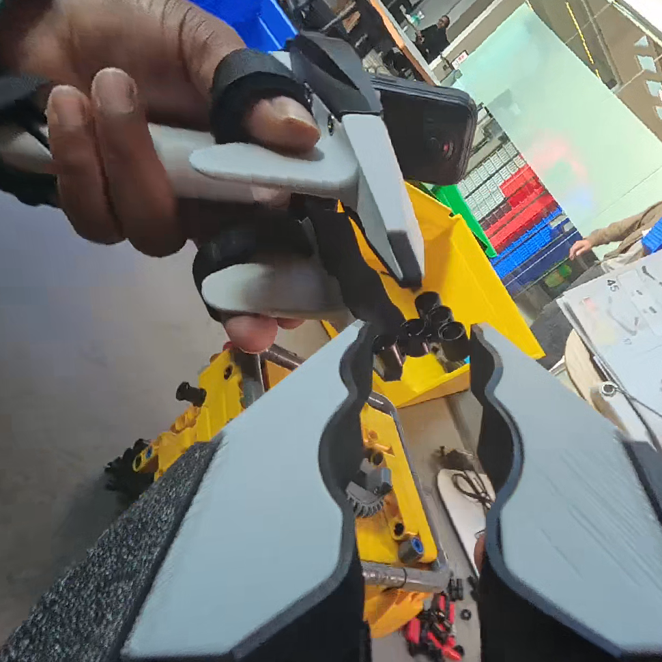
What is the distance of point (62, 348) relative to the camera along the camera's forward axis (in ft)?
0.95

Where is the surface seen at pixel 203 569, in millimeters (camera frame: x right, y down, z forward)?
(-16, 32, 73)

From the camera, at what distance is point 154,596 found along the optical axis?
0.07 m

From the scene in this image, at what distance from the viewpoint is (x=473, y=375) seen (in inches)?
4.86

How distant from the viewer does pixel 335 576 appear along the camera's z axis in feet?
0.23

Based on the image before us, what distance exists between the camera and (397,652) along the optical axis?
301mm

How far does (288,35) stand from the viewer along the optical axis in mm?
673

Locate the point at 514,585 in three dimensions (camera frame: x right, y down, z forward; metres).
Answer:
(0.024, 0.033, 0.064)

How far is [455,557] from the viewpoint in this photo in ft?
1.33

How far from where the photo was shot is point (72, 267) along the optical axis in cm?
33.2
